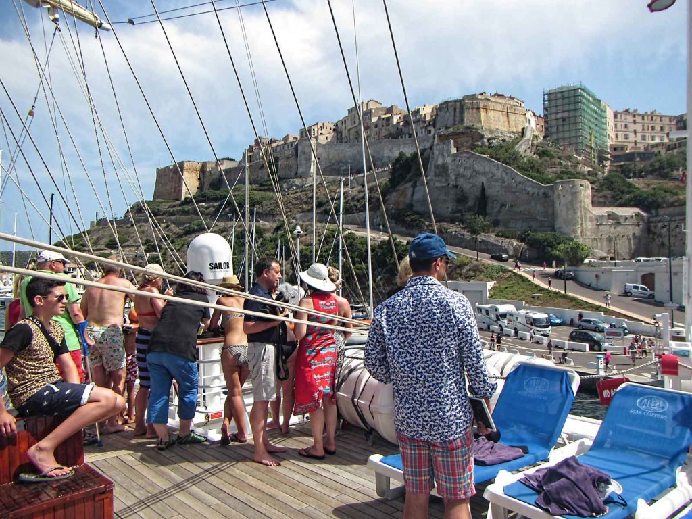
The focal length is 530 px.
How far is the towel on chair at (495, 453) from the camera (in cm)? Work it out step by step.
Edge pixels: (473, 442), (522, 456)
Actual span ≈ 28.1 cm
Span in the image = √((522 - 473)² + (456 - 442)²) = 51 px
Distance from the camera = focal length × actual span / span in the image = 530 × 28.1 / 51 = 292.0 cm
